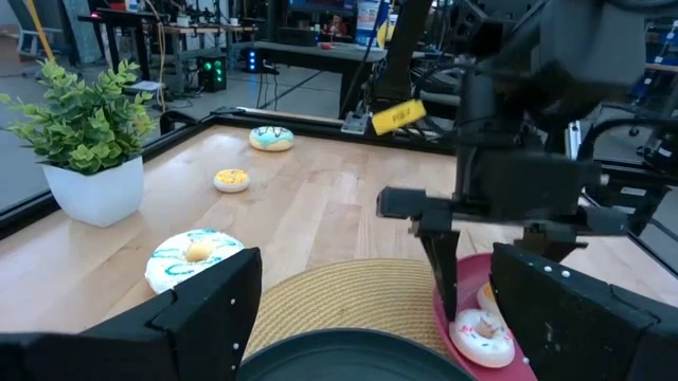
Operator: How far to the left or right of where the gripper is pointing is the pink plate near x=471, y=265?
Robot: right by 12.3 cm
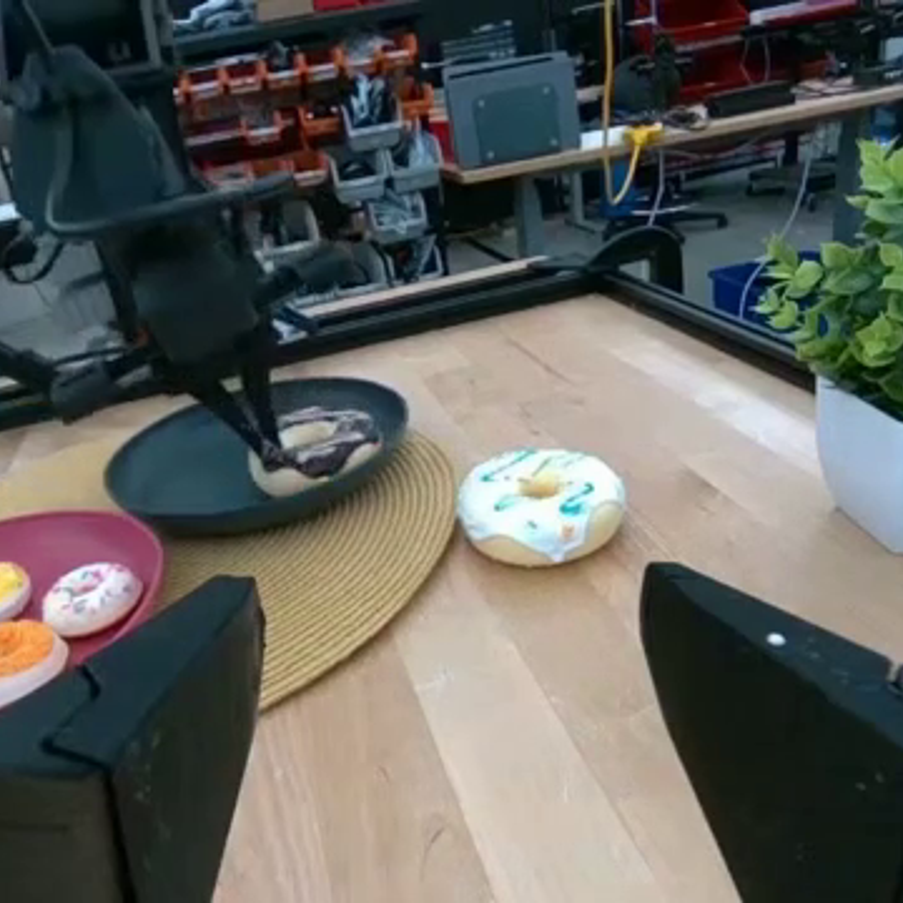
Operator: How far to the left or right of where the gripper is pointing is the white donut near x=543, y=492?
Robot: right by 6.9 cm
